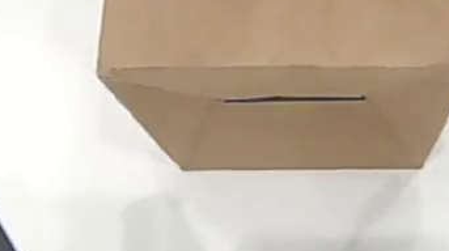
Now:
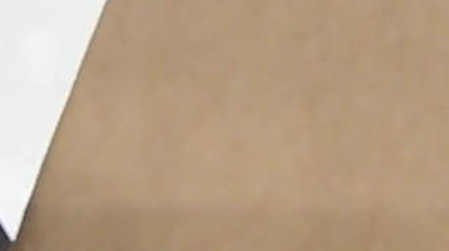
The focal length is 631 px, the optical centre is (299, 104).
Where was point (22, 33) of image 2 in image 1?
out of view
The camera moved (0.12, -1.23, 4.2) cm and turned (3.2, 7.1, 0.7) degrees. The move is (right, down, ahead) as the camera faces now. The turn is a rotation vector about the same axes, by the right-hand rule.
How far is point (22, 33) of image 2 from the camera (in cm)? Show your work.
Same point in image 1: out of view, so can't triangulate
Depth by eye ≈ 19.2 cm
